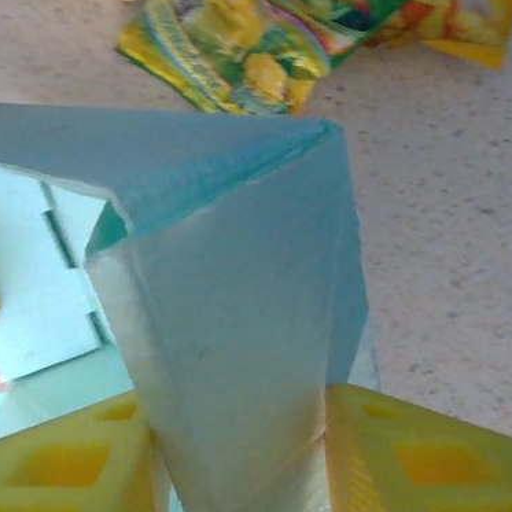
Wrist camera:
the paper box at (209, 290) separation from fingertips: 33 mm
